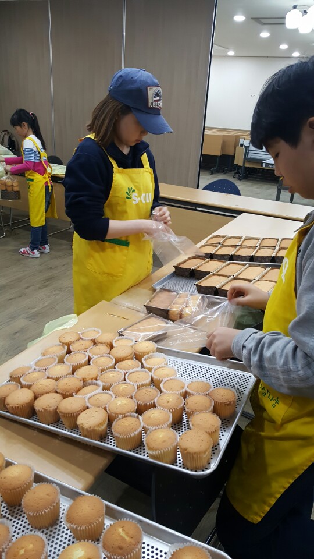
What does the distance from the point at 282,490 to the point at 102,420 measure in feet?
1.75

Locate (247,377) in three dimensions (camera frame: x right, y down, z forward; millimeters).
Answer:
(286, 309, 1183)

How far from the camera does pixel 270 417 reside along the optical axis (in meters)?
1.05

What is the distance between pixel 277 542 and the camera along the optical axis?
1062 mm

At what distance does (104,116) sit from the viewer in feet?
5.28

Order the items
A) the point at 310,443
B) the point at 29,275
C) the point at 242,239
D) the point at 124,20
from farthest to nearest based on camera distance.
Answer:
the point at 124,20 > the point at 29,275 > the point at 242,239 > the point at 310,443

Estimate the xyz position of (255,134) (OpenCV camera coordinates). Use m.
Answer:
(0.22, -0.32, 0.82)

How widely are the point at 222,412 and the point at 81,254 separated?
115cm

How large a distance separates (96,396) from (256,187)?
9.13 metres

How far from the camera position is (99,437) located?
0.96m

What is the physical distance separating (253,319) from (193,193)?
113 inches

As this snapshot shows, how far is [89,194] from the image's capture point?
162cm

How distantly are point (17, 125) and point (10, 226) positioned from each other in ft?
6.59

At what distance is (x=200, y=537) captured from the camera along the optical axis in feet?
5.43

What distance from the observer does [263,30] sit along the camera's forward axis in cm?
802

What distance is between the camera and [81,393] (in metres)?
1.09

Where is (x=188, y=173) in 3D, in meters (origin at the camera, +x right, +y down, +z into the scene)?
(0.47, -1.61, 5.70)

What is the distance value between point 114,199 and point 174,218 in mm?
2516

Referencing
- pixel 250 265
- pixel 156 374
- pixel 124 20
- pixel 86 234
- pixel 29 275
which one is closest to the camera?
pixel 156 374

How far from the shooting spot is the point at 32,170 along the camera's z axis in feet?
14.6

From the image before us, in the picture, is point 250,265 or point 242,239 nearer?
point 250,265

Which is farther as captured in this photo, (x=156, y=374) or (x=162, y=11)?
(x=162, y=11)

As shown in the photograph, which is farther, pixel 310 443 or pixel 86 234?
pixel 86 234
